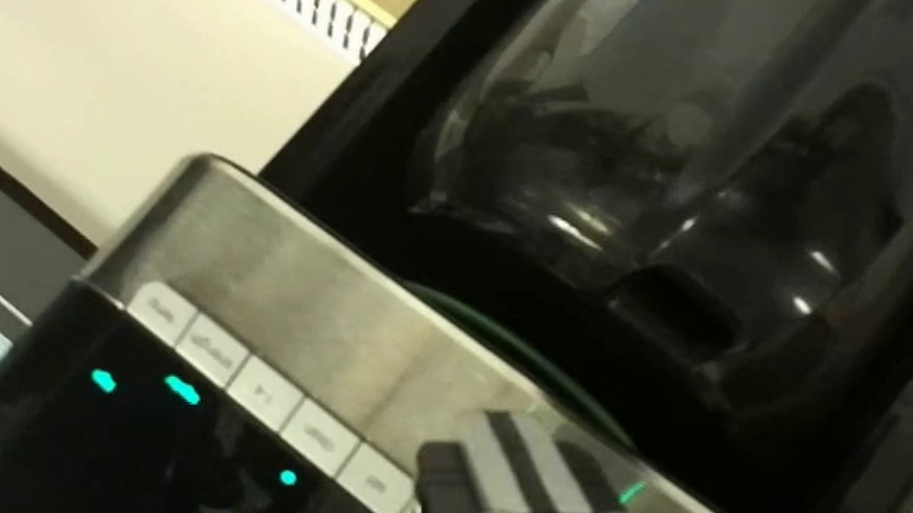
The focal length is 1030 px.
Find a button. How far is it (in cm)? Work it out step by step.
Position in the image: (319, 436)
Endpoints: (292, 416), (346, 459)
Apparent span = √((346 − 292)² + (459 − 416)²) = 69 px
Actual span ≈ 1.5 cm
Distance = focal length × actual span ÷ apparent span = 1030 × 1.5 ÷ 69 = 22.4 cm
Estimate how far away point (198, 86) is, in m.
0.607
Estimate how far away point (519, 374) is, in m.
0.230
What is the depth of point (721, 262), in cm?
19.6
